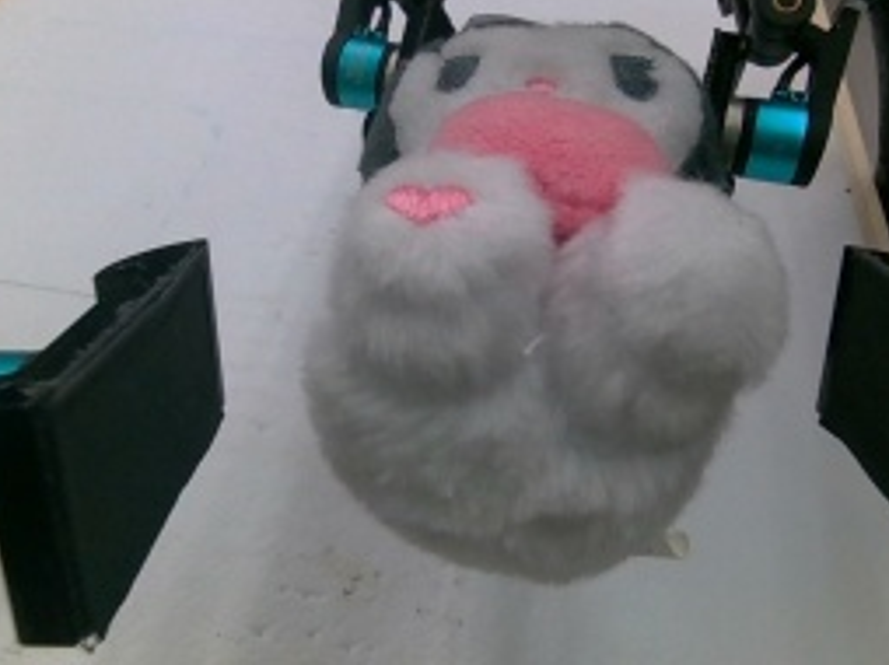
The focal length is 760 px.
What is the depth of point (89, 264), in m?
0.32
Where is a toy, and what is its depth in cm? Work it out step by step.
Pixel: (551, 330)
Opposite edges: (340, 233), (768, 364)
Apparent size = √((768 - 340)² + (364 - 233)²) = 448 px
True size ≈ 4.3 cm
Depth = focal length × true size / apparent size = 760 × 4.3 / 448 = 7.3 cm
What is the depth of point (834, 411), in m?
0.10
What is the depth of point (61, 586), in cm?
6.7
